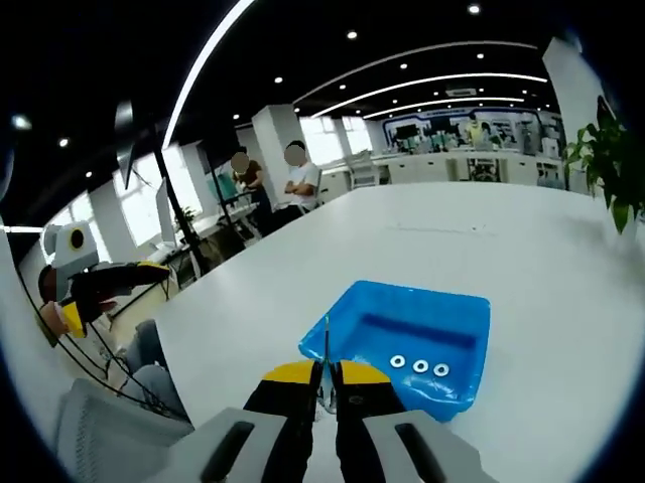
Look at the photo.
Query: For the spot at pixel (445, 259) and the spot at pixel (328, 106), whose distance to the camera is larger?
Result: the spot at pixel (328, 106)
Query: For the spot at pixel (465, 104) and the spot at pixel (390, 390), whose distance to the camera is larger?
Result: the spot at pixel (465, 104)
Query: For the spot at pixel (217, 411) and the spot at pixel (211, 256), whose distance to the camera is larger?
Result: the spot at pixel (211, 256)
